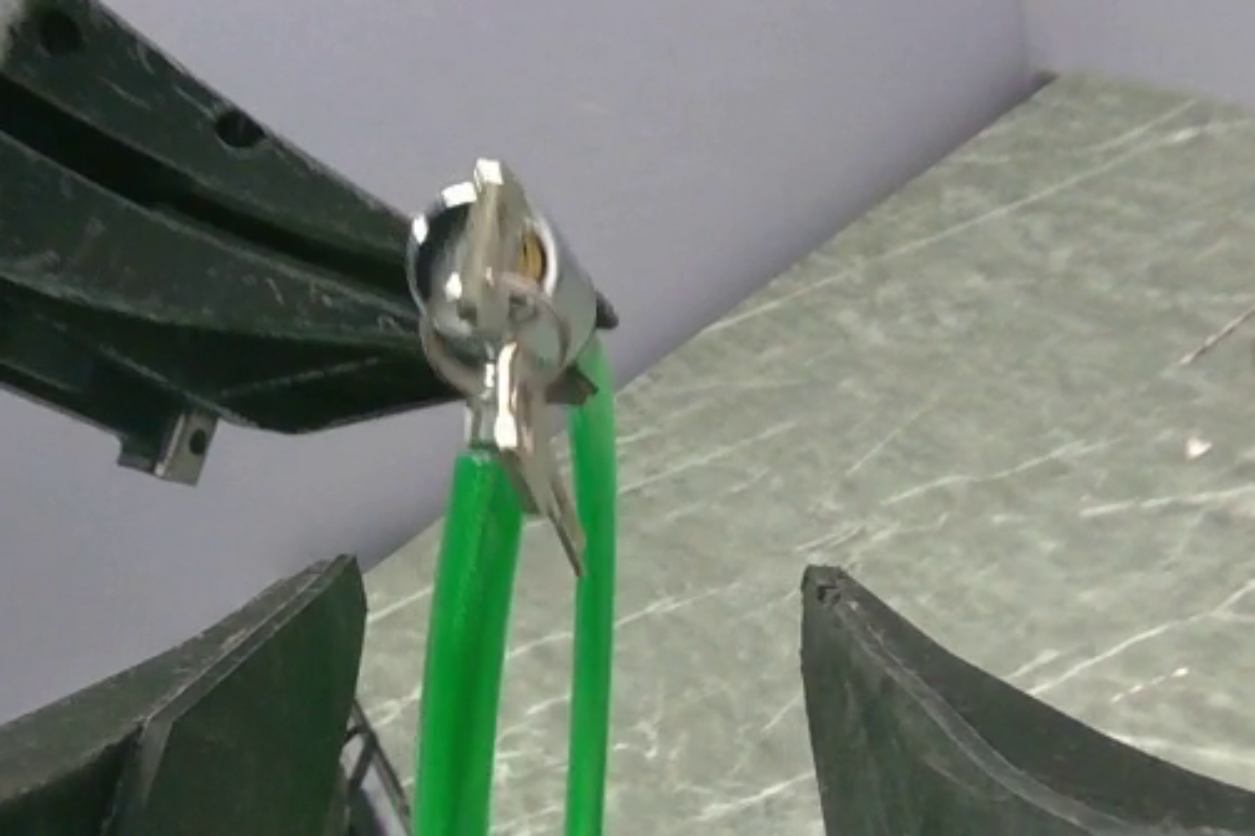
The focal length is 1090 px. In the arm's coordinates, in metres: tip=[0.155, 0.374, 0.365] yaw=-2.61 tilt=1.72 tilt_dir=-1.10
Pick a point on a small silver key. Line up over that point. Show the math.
Small silver key: pixel (482, 270)
Going straight down, the gripper lands: below the picture
Error right in the picture ≈ 0.003 m
Error up in the picture ≈ 0.021 m
Picture right, in the arm's axes = (cos(yaw), sin(yaw)) = (cos(-2.61), sin(-2.61)) = (-0.862, -0.507)
Picture up, in the arm's axes = (-sin(yaw), cos(yaw)) = (0.507, -0.862)
Move = error right × picture right + error up × picture up = 0.003 × (-0.862, -0.507) + 0.021 × (0.507, -0.862) = (0.008, -0.020) m
New position = tip + move = (0.155, 0.374) + (0.008, -0.020) = (0.163, 0.354) m
Length of the move = √(0.008² + (-0.020)²) = 0.022 m
Lined up before moving (within 0.02 m)? 0.022 ≥ 0.02, so no
